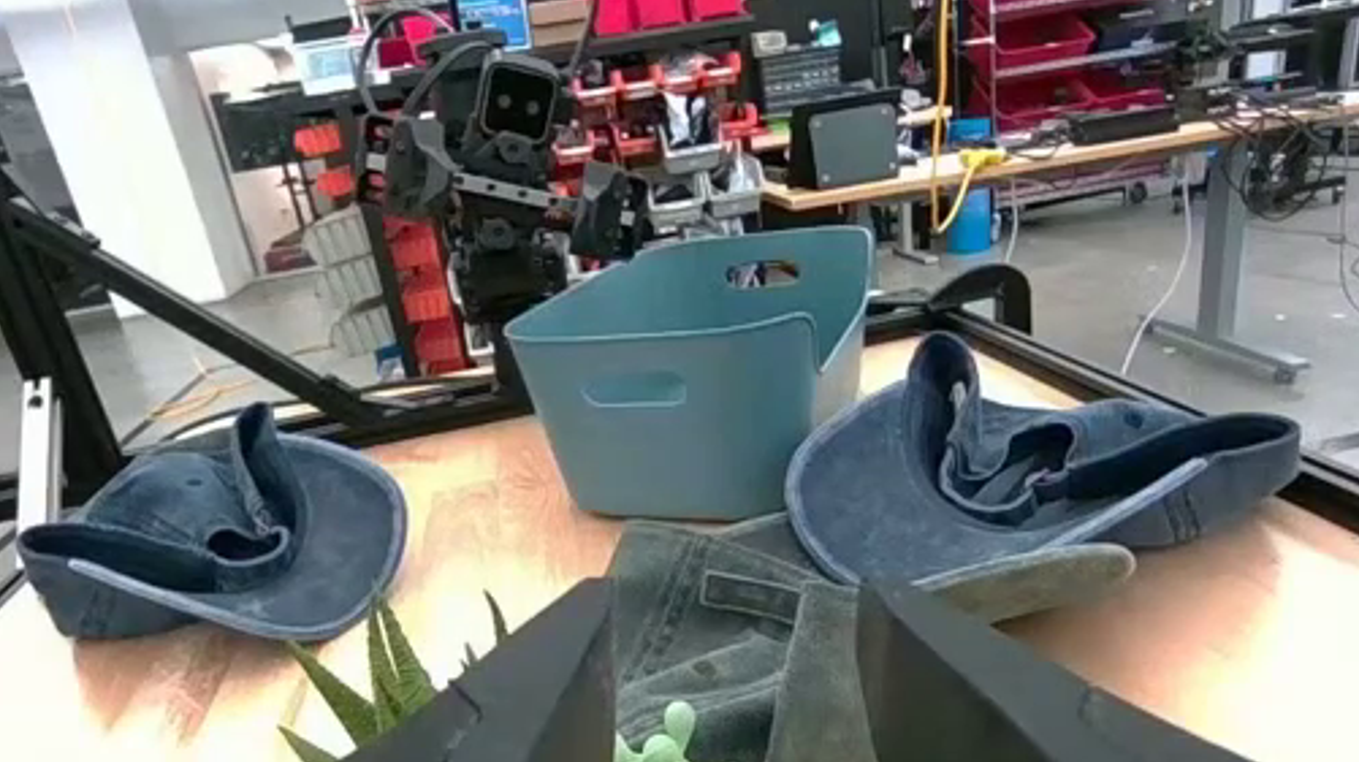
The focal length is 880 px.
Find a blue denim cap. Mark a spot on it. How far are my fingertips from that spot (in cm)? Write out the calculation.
Where the fingertips would meet: at (729, 611), depth ≈ 10.9 cm
Blue denim cap: at (948, 481), depth ≈ 45.5 cm
Ahead = object depth - fingertip depth = 45.5 - 10.9 = 34.6 cm
Right of the fingertips ≈ 14.8 cm
Down from the fingertips ≈ -0.8 cm
Distance = √(ahead² + right² + down²) = √(34.6² + 14.8² + (-0.8)²) = 37.6 cm
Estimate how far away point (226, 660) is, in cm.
45.6
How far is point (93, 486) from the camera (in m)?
0.717
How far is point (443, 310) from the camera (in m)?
2.876
